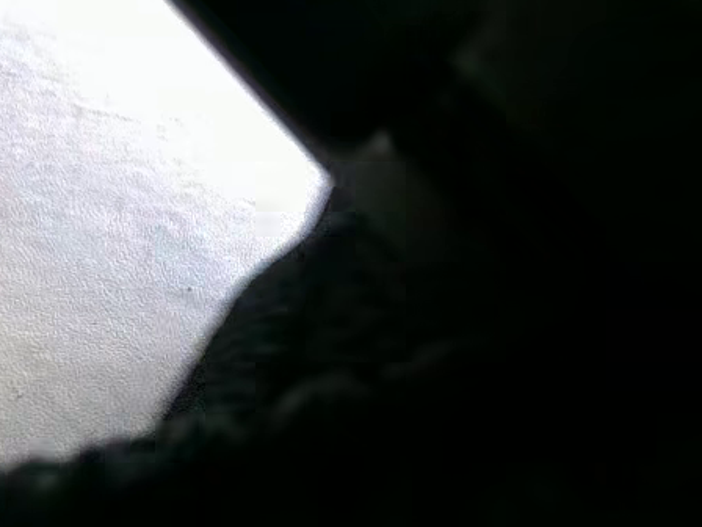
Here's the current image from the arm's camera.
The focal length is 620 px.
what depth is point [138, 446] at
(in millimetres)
72 mm
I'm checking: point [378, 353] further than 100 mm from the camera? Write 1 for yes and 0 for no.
0
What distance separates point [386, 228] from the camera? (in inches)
2.7 in
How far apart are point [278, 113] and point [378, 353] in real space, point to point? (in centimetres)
2.9 cm
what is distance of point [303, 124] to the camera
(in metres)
0.065 m
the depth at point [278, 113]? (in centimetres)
6.5 cm
